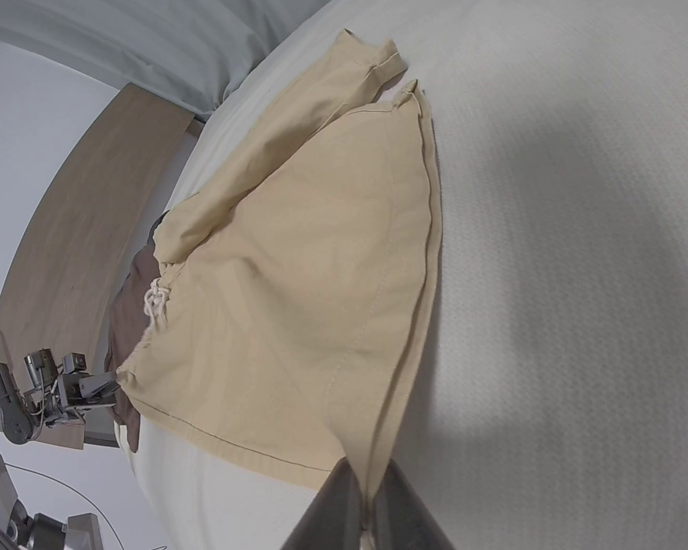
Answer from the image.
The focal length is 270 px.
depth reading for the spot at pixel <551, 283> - 0.071m
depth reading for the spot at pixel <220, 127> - 0.788m
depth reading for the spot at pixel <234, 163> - 0.231m
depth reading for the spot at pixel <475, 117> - 0.116m
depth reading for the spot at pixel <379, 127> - 0.148m
